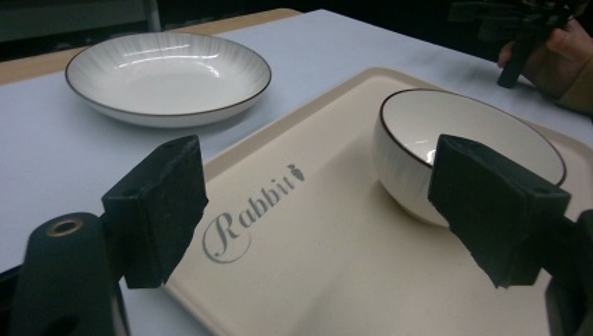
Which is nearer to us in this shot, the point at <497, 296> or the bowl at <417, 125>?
The point at <497, 296>.
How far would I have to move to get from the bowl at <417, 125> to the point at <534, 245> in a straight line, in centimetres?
17.7 centimetres.
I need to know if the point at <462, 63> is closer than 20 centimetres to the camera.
No.
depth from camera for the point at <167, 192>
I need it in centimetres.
7.7 centimetres.
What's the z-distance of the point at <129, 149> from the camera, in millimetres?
237 millimetres.
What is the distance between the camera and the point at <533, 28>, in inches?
14.2 inches.
